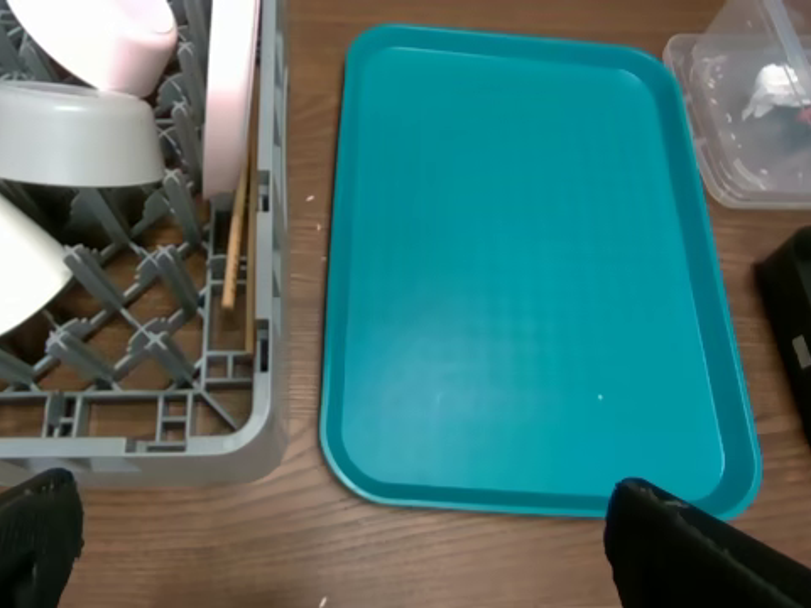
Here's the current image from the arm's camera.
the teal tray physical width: 303 mm
